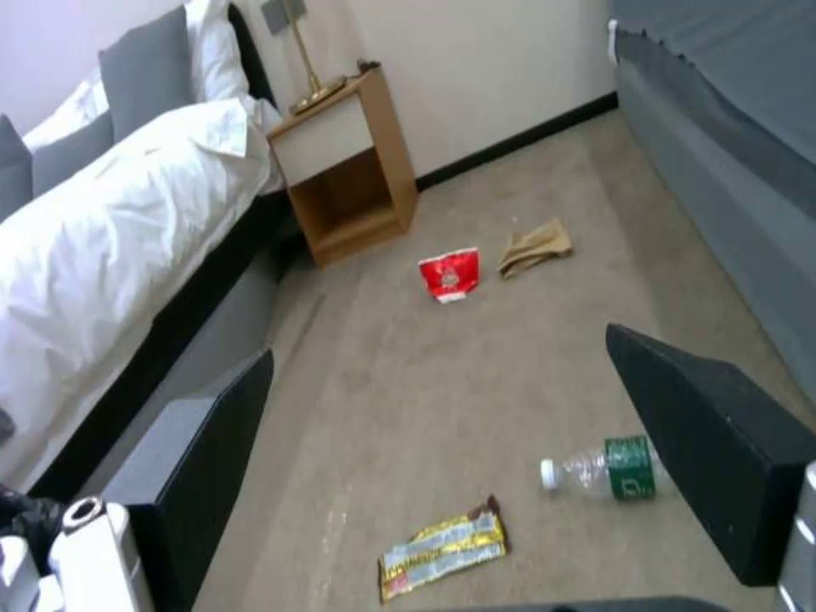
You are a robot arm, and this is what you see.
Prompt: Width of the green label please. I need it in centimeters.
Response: 5.2 cm

